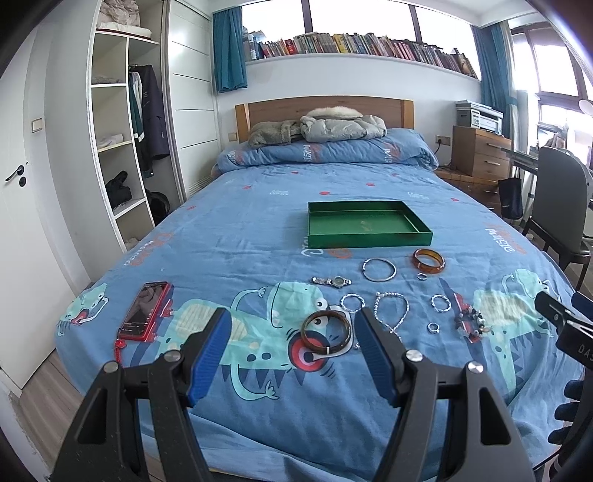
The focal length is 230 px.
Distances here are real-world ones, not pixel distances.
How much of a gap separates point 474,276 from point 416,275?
0.478 ft

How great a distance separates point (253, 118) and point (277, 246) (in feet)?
5.595

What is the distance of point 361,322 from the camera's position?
103 mm

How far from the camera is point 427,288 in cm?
35.9

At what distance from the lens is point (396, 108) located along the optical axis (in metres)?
1.521

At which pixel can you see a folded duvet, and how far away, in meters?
(326, 148), 1.374 meters

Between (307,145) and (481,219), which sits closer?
(481,219)

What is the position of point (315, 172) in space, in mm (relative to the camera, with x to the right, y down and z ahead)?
(121, -420, 1179)

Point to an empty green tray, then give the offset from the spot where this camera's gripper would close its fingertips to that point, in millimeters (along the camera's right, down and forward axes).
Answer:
[424, 234], offset (303, -71, 331)

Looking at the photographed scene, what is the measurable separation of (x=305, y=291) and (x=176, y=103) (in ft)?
5.258

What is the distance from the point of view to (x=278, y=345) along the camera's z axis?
31.4cm

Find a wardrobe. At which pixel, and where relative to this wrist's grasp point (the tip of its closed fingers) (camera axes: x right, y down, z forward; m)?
(122, 148), offset (-1.022, -0.640, 0.847)

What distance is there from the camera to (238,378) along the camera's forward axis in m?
0.267

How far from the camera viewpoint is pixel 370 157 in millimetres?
1354

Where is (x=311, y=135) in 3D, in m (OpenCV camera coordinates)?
(0.119, -0.741, 1.347)

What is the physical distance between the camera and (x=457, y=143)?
1.520 meters

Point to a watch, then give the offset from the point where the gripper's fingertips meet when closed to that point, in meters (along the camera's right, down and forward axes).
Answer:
(332, 281), offset (0.071, 0.023, 0.280)

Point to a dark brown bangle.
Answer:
[326,331]

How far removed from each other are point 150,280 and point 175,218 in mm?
419

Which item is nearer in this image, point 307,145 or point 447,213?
point 447,213

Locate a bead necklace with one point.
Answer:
[392,312]

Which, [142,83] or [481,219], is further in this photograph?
[142,83]

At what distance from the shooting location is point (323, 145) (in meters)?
1.378
